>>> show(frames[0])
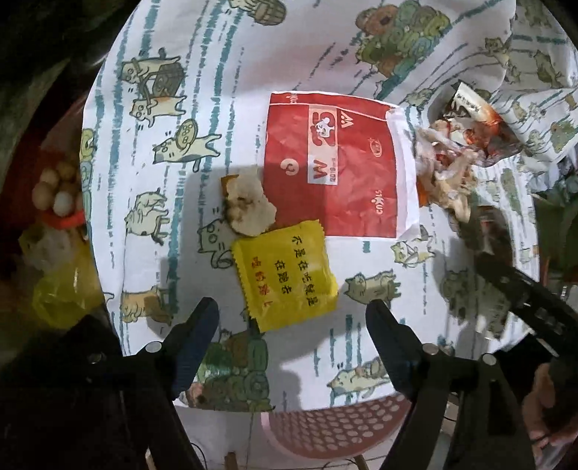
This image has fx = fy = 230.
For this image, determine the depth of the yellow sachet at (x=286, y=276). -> I'd say 138 mm.
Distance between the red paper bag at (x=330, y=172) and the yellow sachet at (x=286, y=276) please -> Estimated: 76 mm.
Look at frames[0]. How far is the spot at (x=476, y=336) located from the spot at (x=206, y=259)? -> Approximately 265 mm.
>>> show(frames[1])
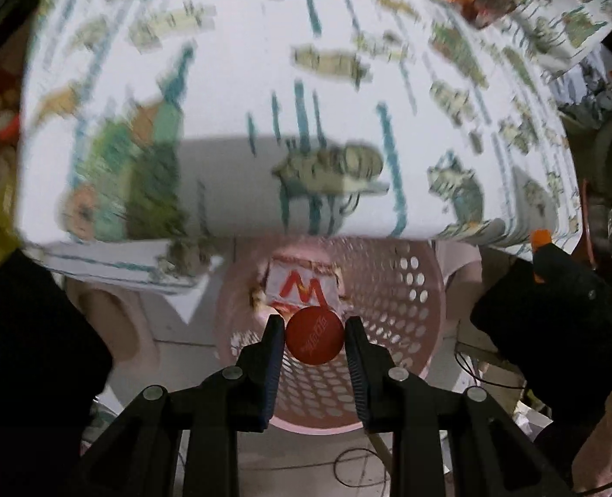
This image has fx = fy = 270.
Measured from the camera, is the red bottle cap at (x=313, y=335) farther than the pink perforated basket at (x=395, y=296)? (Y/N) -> N
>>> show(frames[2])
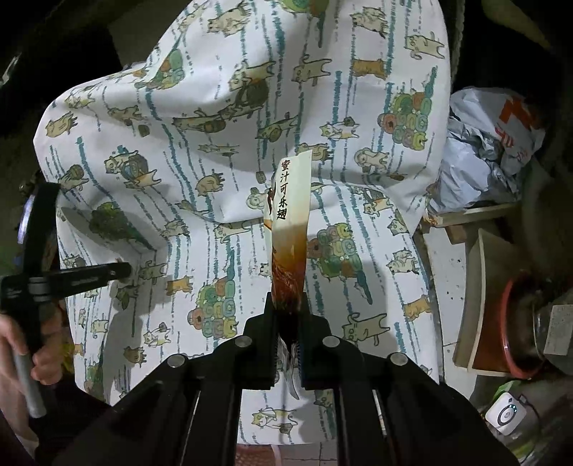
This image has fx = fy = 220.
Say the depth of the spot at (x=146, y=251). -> 293 mm, roughly.
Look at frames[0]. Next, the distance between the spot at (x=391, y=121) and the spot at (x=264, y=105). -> That's roughly 104 mm.
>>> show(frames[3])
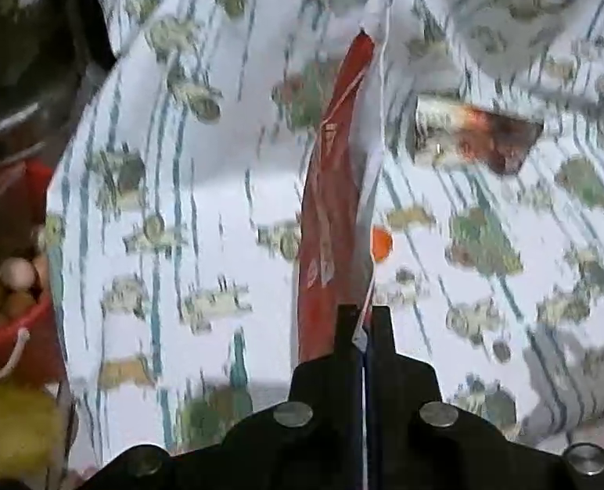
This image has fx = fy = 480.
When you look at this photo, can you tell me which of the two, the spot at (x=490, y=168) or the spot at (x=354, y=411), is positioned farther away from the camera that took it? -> the spot at (x=490, y=168)
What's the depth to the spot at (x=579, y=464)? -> 63 mm from the camera.
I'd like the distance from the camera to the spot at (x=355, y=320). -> About 117 mm from the camera.
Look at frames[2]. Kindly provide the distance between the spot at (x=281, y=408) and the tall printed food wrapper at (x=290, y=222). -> Looks like 197 mm.
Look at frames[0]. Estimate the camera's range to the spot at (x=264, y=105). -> Approximately 162 mm.
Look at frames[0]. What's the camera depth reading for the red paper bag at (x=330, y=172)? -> Maybe 152 mm.
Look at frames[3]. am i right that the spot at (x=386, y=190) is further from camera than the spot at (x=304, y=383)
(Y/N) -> Y
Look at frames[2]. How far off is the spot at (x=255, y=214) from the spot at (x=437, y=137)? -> roughly 256 mm
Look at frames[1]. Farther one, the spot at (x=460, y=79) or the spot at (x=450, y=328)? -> The farther one is the spot at (x=450, y=328).
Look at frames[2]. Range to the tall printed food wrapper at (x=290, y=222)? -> The camera is 95 mm from the tall printed food wrapper at (x=290, y=222).
